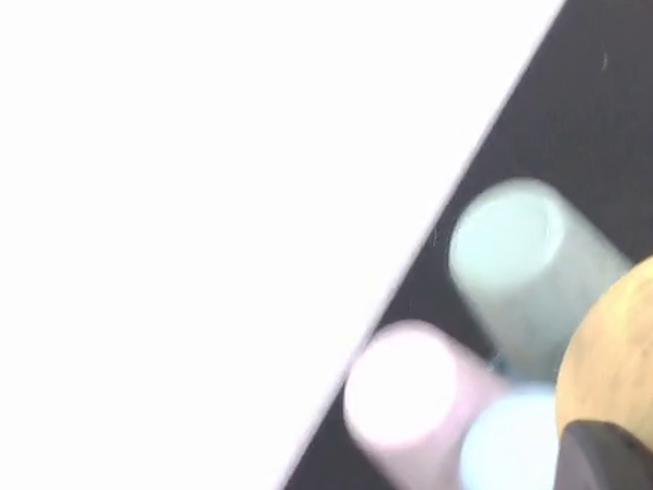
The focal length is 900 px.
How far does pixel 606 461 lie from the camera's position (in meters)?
0.104

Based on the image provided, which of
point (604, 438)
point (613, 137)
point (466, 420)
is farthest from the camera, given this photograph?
point (613, 137)

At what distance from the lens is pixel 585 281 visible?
1.301ft

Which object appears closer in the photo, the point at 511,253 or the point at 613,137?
the point at 511,253

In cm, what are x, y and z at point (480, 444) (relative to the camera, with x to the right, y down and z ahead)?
(6.3, 8.2, 37.2)

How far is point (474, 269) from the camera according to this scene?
1.328ft

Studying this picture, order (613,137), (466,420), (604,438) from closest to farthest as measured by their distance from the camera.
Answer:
(604,438) → (466,420) → (613,137)

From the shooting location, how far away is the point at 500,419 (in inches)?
14.63

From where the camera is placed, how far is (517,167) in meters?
0.638

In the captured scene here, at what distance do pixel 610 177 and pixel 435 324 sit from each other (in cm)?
14.6

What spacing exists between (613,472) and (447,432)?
0.284 meters

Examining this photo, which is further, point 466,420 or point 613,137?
point 613,137

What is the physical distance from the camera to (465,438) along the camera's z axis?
1.252 feet

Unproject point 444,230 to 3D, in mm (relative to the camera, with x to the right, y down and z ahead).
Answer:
(83, -10, 642)

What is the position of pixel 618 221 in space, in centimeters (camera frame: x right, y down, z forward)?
(17.9, -1.4, 56.6)

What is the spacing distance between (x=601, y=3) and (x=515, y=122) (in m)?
0.114

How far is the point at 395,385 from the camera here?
40.0 cm

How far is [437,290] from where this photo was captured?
0.614m

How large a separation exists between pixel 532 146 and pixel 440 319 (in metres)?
0.144

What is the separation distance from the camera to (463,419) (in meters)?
0.380

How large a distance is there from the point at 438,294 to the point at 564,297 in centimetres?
21.7

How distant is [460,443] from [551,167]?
0.291 m
